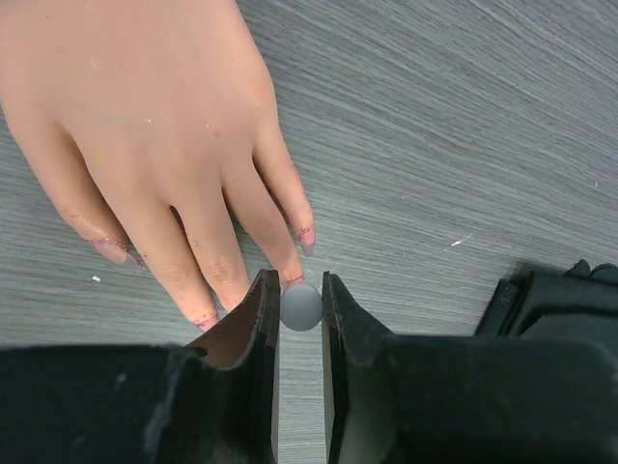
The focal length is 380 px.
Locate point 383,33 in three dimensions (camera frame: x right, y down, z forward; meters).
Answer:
(0.033, -0.091, 0.170)

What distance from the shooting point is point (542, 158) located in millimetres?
225

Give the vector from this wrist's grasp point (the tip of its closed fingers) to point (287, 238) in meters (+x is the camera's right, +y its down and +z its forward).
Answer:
(-0.007, -0.016, 0.016)

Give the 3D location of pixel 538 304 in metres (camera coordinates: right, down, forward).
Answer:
(0.148, 0.046, 0.244)

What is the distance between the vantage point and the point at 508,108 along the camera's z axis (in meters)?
0.21

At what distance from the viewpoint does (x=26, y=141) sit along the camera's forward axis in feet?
0.39

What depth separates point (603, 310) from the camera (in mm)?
279

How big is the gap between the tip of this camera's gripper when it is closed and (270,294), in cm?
3.5

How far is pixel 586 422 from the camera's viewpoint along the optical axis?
0.100 ft

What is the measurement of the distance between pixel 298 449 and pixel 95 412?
23.9 cm

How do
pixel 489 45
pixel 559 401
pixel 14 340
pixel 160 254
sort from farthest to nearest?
1. pixel 489 45
2. pixel 14 340
3. pixel 160 254
4. pixel 559 401

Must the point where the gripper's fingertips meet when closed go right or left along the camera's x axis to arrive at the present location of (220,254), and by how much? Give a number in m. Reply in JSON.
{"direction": "left", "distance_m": 0.031}

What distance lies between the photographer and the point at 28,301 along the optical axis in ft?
0.52

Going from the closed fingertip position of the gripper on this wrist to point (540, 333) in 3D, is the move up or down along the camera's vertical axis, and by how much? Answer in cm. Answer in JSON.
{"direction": "down", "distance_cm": 4.8}

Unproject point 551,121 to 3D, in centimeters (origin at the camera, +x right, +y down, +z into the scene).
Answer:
(14.1, -6.6, 21.9)

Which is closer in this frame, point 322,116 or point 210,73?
point 210,73

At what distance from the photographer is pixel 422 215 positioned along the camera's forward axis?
0.21 metres

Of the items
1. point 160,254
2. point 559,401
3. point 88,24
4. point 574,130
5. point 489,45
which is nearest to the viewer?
point 559,401

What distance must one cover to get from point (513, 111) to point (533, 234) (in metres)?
0.08

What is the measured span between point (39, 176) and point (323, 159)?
11.3 cm

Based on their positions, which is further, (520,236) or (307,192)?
(520,236)

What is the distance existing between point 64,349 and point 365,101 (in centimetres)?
16.8

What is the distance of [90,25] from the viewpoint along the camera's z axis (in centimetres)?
10.3

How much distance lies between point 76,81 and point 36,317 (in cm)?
10.7

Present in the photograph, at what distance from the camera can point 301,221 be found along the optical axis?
6.46 inches

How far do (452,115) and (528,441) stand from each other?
0.629 ft
